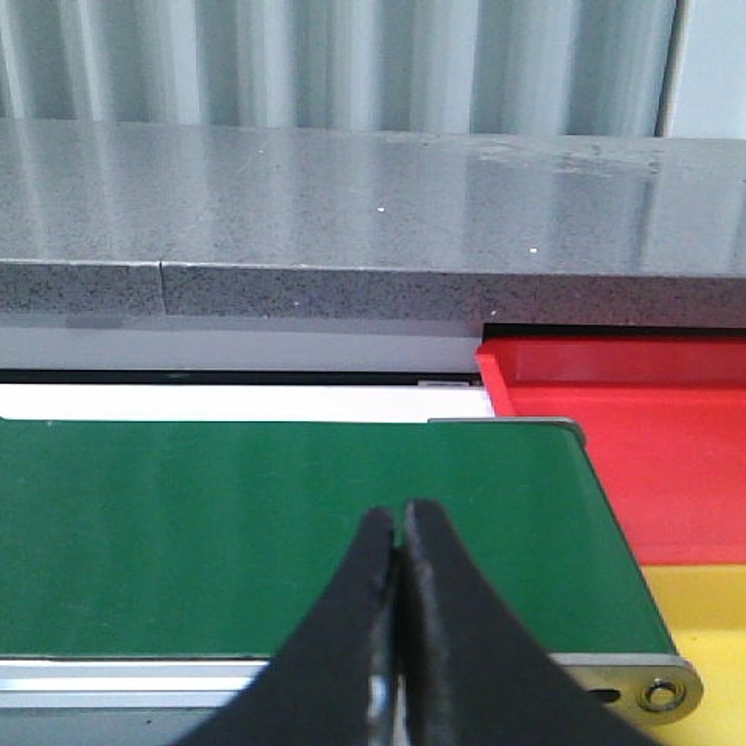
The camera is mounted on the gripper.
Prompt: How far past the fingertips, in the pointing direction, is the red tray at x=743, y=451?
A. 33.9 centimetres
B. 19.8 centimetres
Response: A

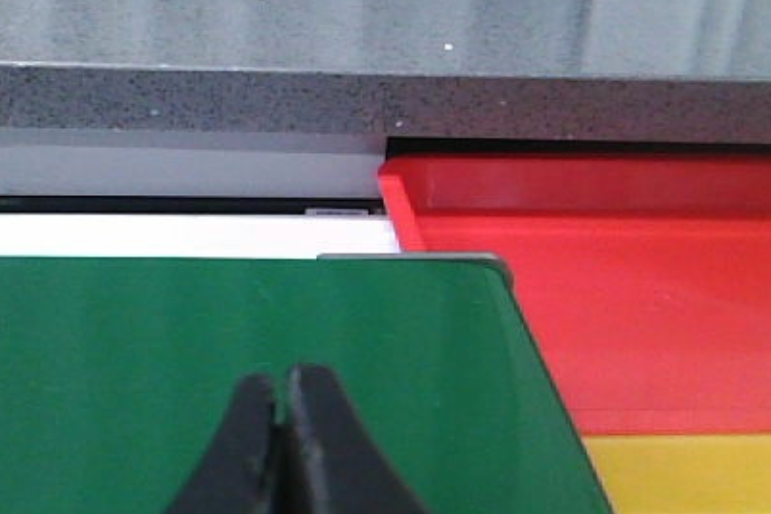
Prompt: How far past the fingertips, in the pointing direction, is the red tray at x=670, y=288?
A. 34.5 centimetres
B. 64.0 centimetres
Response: A

